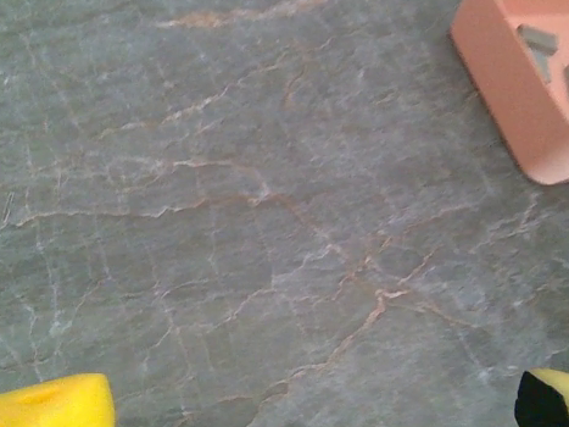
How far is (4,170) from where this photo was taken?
0.191m

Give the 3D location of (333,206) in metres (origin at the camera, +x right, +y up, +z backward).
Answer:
(0.022, 0.003, -0.214)

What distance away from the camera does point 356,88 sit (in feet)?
0.810

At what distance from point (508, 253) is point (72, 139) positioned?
0.202 m

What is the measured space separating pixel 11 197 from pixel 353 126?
15.1 centimetres

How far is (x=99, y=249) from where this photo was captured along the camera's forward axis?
0.185m

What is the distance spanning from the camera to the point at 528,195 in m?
0.241

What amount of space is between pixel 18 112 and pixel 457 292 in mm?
202

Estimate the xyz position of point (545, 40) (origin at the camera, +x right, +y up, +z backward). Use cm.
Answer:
(16.2, 10.7, -28.8)

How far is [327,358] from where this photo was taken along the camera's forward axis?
0.185 metres

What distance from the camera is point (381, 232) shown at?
214mm

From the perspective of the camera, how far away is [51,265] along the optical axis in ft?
0.587

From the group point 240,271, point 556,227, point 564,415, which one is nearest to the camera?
point 564,415

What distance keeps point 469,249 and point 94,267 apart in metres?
0.162

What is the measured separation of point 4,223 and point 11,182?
0.058 ft

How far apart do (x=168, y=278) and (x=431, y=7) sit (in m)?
0.225

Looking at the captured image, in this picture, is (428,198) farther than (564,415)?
Yes

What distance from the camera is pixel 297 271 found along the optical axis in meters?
0.198

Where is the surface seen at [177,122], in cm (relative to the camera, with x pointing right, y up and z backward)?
(-4.7, 4.0, -21.6)

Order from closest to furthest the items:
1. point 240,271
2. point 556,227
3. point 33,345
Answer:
point 33,345 → point 240,271 → point 556,227

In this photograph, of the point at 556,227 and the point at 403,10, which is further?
the point at 403,10

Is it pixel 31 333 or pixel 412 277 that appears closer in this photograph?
pixel 31 333

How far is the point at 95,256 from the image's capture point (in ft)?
0.602
